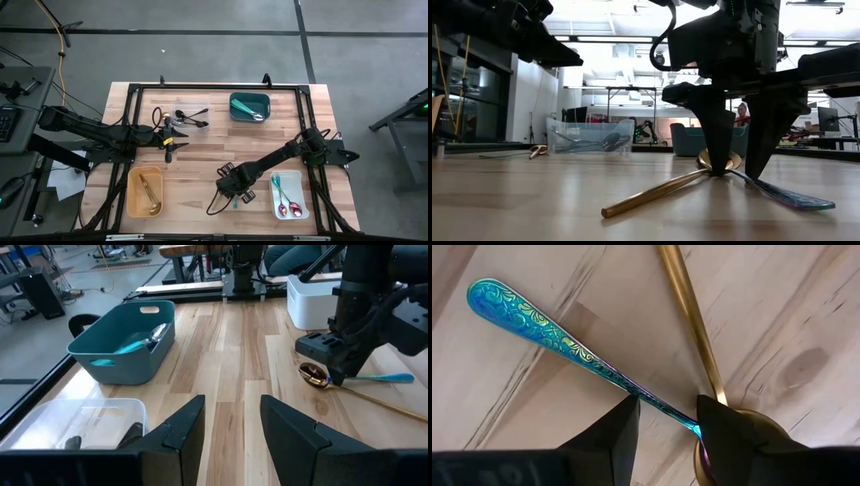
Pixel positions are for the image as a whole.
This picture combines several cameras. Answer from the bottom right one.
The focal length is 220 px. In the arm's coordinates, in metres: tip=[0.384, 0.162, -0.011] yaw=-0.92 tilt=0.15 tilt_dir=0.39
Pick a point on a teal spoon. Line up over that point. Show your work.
Teal spoon: pixel (565, 342)
Spot straight below the gripper: (671, 402)
Offset right in the image ≈ -0.045 m
Offset up in the image ≈ 0.032 m
Image right, in the arm's axes = (cos(yaw), sin(yaw)) = (cos(-0.92), sin(-0.92)) = (0.606, -0.796)
Image up, in the arm's axes = (-sin(yaw), cos(yaw)) = (0.796, 0.606)
Move = offset right * image right + offset up * image up = -0.045 * (0.606, -0.796) + 0.032 * (0.796, 0.606) = (-0.002, 0.055) m
Target = tip + move = (0.384, 0.162) + (-0.002, 0.055) = (0.382, 0.217) m
Length of the move = sqrt((-0.002)^2 + 0.055^2) = 0.055 m
Lined up before moving (within 0.02 m)? 0.055 >= 0.02, so no
